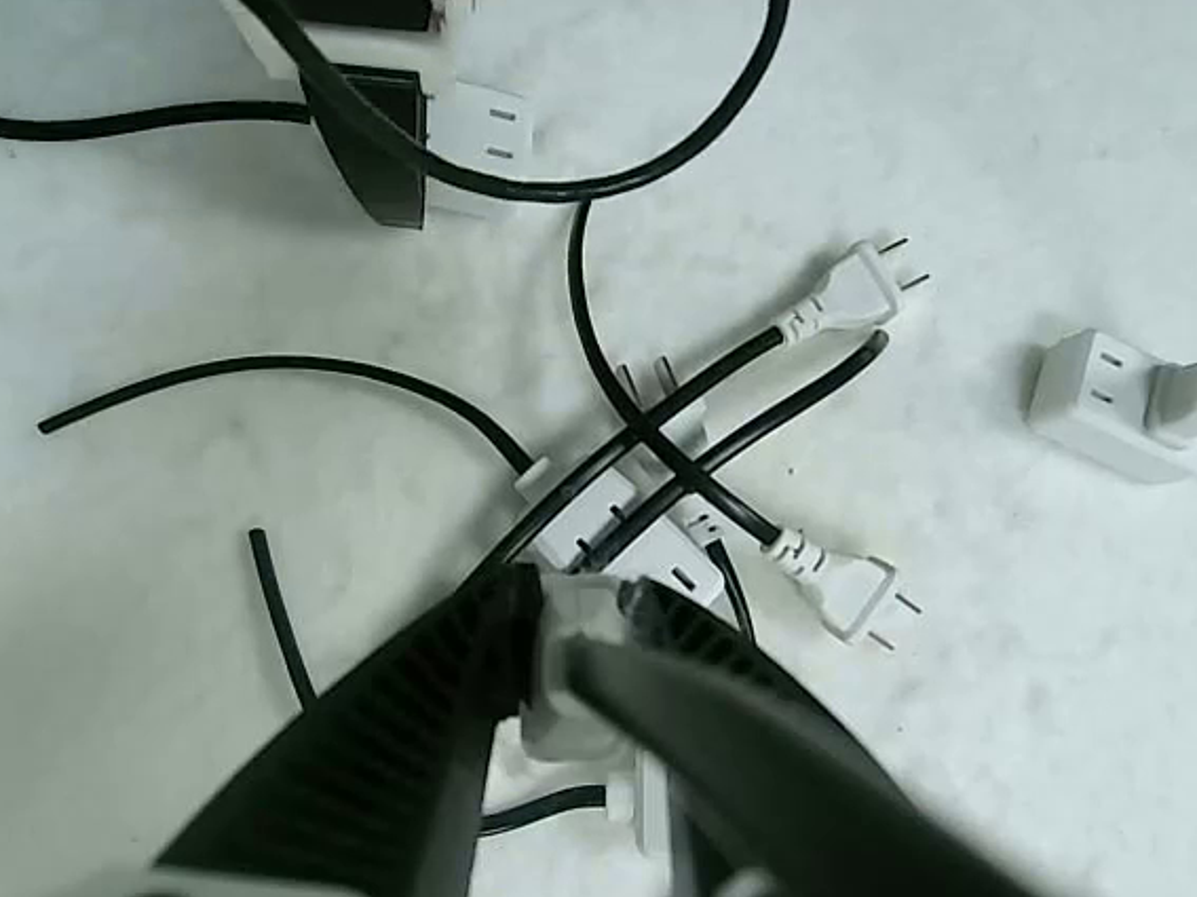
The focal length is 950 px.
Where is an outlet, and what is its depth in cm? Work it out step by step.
Pixel: (1105, 406)
Opposite edges: (1104, 466), (1157, 360)
Apparent size = √((1157 - 1104)² + (466 - 360)²) = 119 px
True size ≈ 3.3 cm
Depth = focal length × true size / apparent size = 950 × 3.3 / 119 = 26.3 cm
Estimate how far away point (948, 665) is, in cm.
26.1
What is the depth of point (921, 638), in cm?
26.1
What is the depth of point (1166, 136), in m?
0.312
